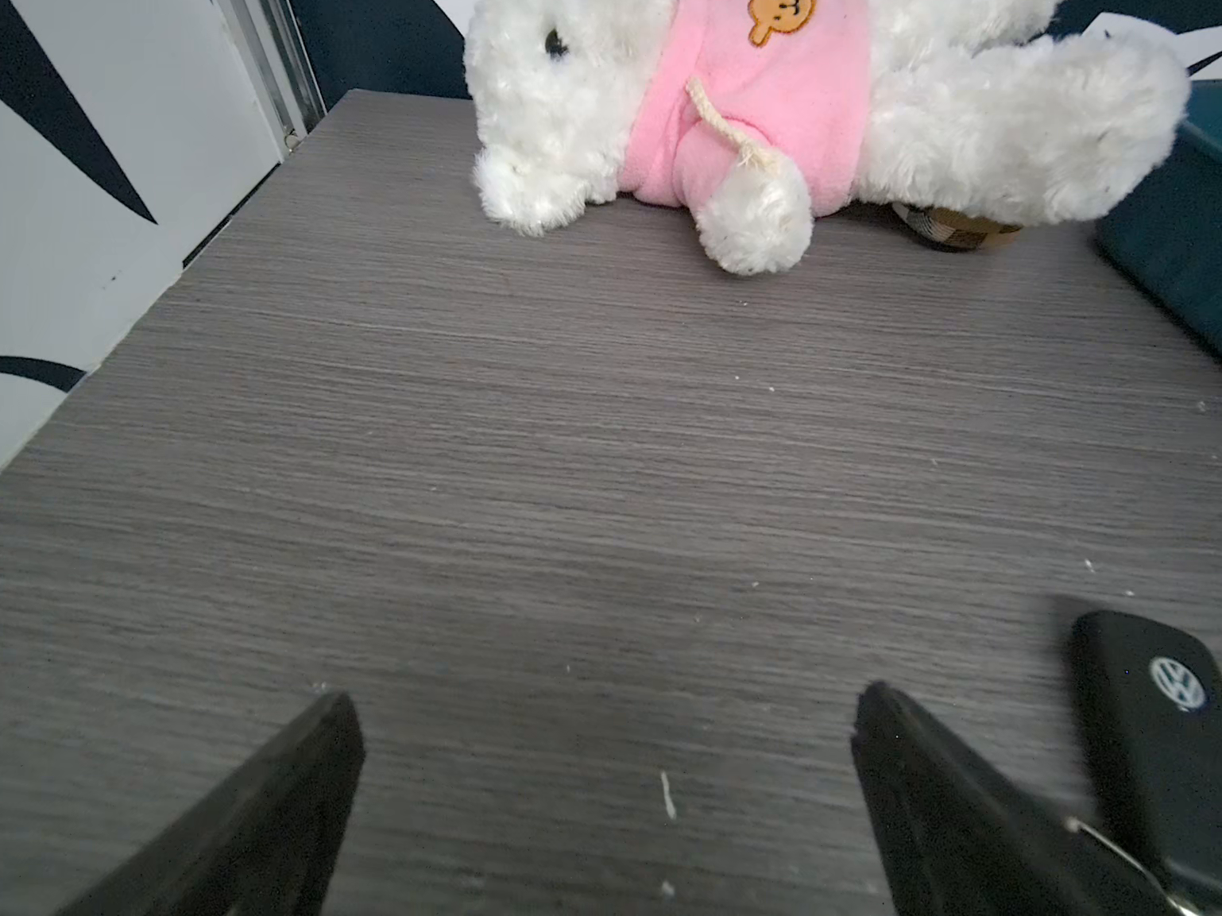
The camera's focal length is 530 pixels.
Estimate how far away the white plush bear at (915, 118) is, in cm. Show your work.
Physical size: about 28.9 cm
Edges: (477, 118), (1180, 118)
Size in the image = 1180 - 477 = 703 px
Distance from the camera = focal length * physical size / size in the image = 530 * 28.9 / 703 = 21.8 cm
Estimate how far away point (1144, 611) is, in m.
0.18
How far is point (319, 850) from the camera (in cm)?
8.5
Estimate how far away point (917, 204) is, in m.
0.26
